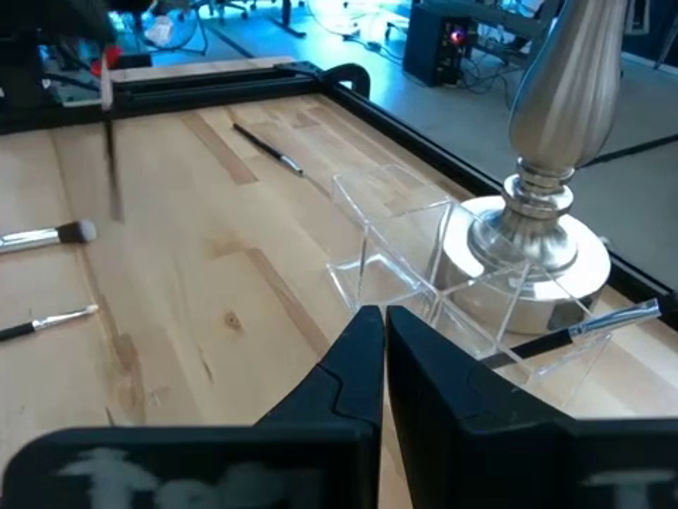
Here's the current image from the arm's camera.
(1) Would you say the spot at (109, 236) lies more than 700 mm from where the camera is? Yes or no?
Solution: no
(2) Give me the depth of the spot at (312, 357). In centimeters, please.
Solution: 29.2 cm
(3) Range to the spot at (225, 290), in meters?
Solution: 0.333 m
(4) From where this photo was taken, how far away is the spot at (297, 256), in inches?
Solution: 14.6 in
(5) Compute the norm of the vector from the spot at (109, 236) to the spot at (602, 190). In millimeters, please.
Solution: 2425 mm
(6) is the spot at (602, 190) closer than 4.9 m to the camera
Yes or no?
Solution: yes
